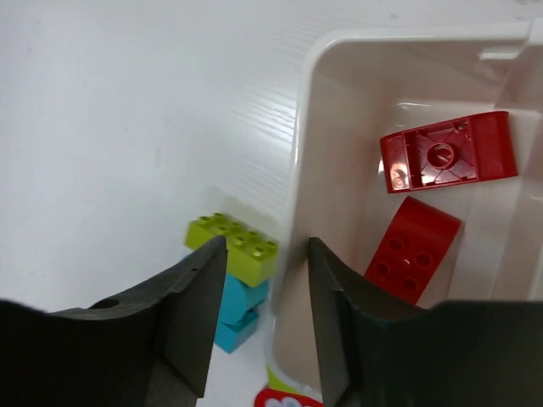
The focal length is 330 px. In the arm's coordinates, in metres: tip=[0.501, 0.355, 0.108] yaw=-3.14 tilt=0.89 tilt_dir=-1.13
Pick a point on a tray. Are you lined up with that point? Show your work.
Tray: at (305, 102)
Where the gripper would land if lowered vertically: (328, 220)
Gap right in the image ≈ 0.020 m (measured parallel to the ground, though from here the point appears left of the landing spot)
Gap up in the image ≈ 0.060 m
Image right, in the arm's axes = (cos(yaw), sin(yaw)) = (cos(-3.14), sin(-3.14)) = (-1.000, -0.002)
Image up, in the arm's axes = (-sin(yaw), cos(yaw)) = (0.002, -1.000)
Move = gap right × image right + gap up × image up = 0.020 × (-1.000, -0.002) + 0.060 × (0.002, -1.000) = (-0.020, -0.060) m
New position = tip + move = (0.501, 0.355) + (-0.020, -0.060) = (0.481, 0.295) m
Distance to move = √((-0.020)² + (-0.060)²) = 0.063 m
Lined up (within 0.02 m)? 0.063 ≥ 0.02, so no
